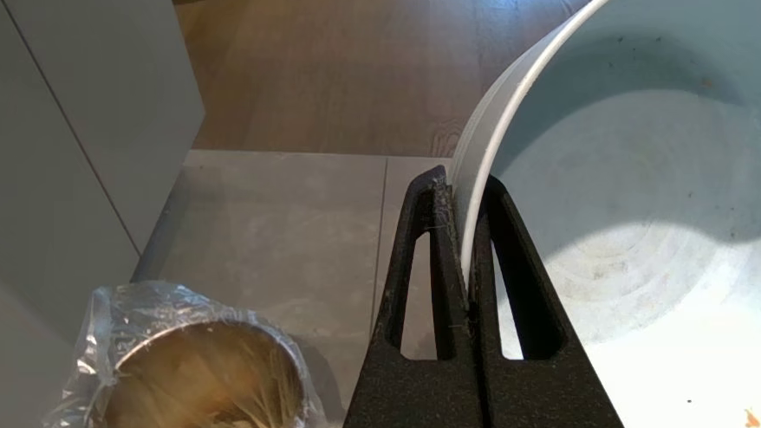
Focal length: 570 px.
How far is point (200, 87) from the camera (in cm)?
130.0
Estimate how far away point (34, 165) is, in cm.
61.0
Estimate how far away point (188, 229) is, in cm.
102.1
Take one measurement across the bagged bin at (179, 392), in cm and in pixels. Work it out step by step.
Real span ≈ 21.9 cm
Opposite edges: (63, 392), (316, 394)
Span in the image = sqrt((316 - 63)^2 + (394 - 392)^2) = 253 px
